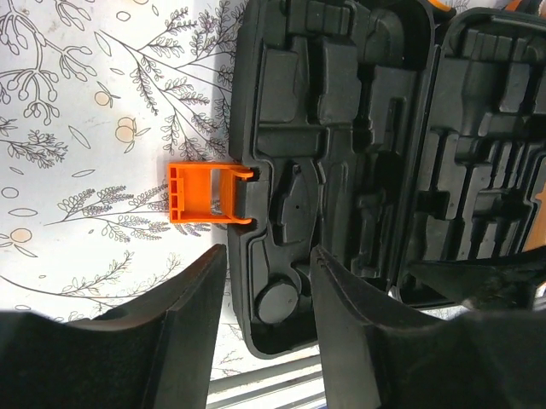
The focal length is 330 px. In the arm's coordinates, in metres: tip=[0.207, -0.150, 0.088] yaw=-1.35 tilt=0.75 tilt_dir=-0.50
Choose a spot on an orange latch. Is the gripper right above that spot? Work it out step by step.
Orange latch: pixel (190, 178)
Where the gripper would land: (208, 205)
Error right in the picture ~ -0.009 m
Error up in the picture ~ 0.018 m
Picture right, in the arm's axes = (cos(yaw), sin(yaw)) = (cos(-1.35), sin(-1.35)) = (0.219, -0.976)
Picture up, in the arm's axes = (-sin(yaw), cos(yaw)) = (0.976, 0.219)
Move = error right * picture right + error up * picture up = -0.009 * (0.219, -0.976) + 0.018 * (0.976, 0.219) = (0.016, 0.013) m
New position = tip + move = (0.207, -0.150) + (0.016, 0.013) = (0.223, -0.137) m
Distance to move = sqrt(0.016**2 + 0.013**2) = 0.021 m
Lined up (within 0.02 m)? 0.021 >= 0.02, so no
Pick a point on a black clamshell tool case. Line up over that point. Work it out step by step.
Black clamshell tool case: pixel (389, 131)
Where the gripper would land: (208, 205)
Error right in the picture ~ 0.133 m
Error up in the picture ~ 0.040 m
Picture right, in the arm's axes = (cos(yaw), sin(yaw)) = (cos(-1.35), sin(-1.35)) = (0.219, -0.976)
Picture up, in the arm's axes = (-sin(yaw), cos(yaw)) = (0.976, 0.219)
Move = error right * picture right + error up * picture up = 0.133 * (0.219, -0.976) + 0.040 * (0.976, 0.219) = (0.068, -0.121) m
New position = tip + move = (0.207, -0.150) + (0.068, -0.121) = (0.275, -0.271) m
Distance to move = sqrt(0.068**2 + (-0.121)**2) = 0.139 m
Lined up before moving (within 0.02 m)? 0.139 >= 0.02, so no
